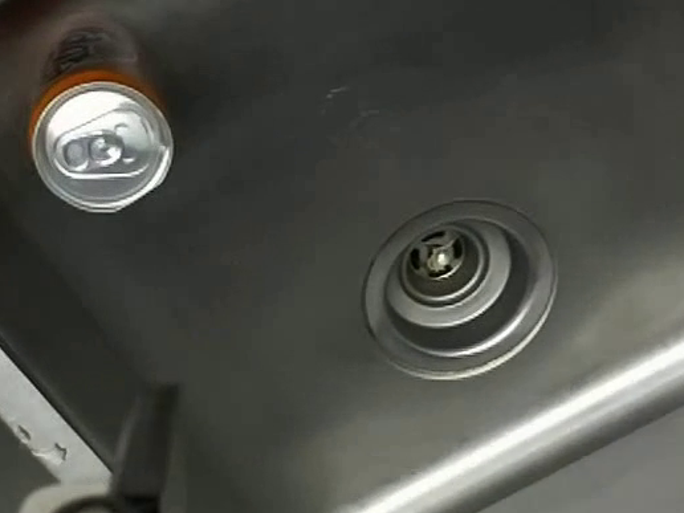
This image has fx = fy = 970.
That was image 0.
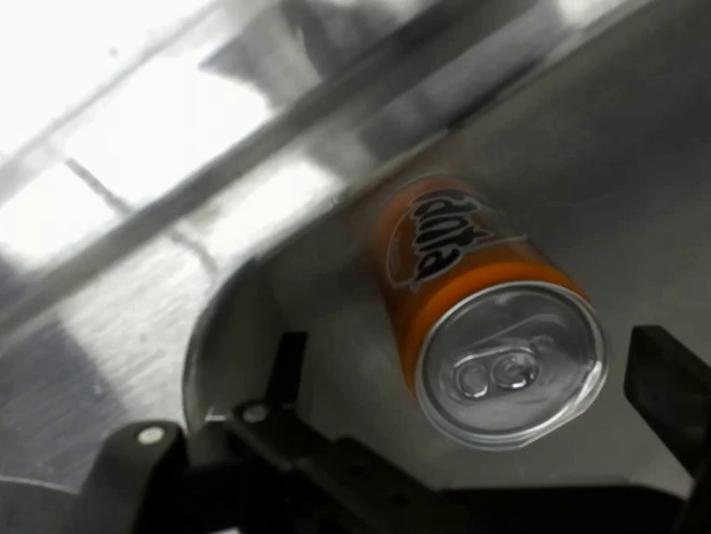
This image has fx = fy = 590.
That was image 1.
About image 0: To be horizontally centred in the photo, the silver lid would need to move right.
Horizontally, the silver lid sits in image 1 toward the right.
